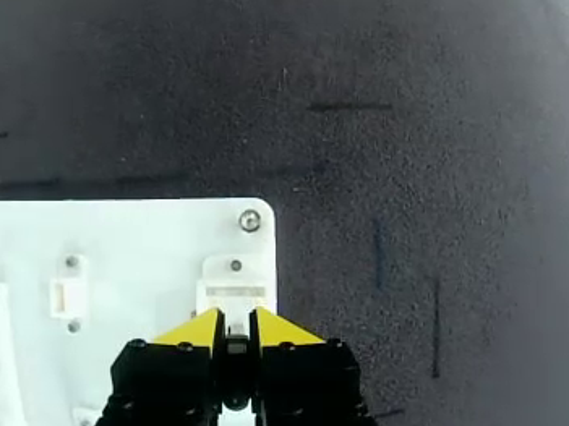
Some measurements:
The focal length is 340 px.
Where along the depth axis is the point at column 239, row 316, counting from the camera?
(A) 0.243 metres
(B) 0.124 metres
B
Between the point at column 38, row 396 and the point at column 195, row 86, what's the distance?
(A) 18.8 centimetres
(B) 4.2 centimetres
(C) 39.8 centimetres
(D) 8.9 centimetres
A
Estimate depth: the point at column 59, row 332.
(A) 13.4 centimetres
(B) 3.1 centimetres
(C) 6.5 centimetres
A
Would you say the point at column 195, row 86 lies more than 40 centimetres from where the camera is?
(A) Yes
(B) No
B
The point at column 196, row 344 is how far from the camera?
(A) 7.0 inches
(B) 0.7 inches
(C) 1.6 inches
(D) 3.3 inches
D
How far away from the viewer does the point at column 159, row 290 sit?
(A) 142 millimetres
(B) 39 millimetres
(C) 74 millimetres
A
